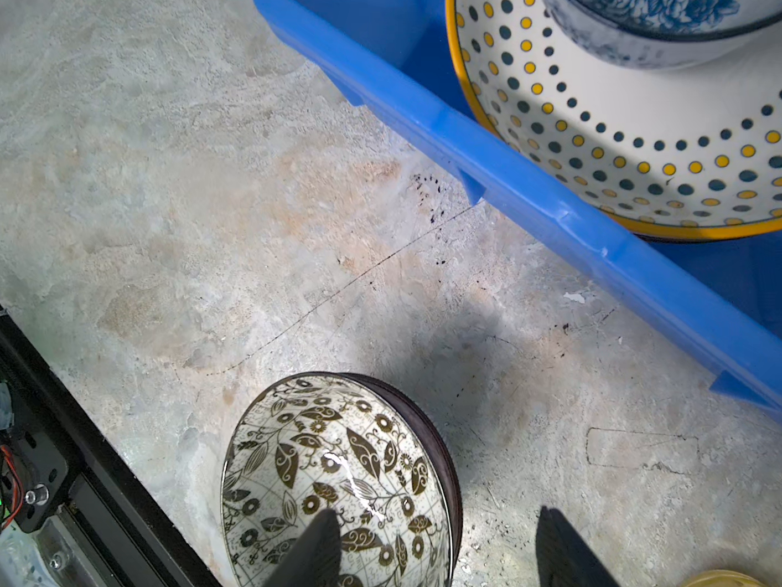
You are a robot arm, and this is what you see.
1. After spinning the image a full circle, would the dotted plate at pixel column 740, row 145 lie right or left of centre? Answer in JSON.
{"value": "right"}
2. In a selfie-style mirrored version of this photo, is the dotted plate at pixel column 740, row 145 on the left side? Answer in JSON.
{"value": "yes"}
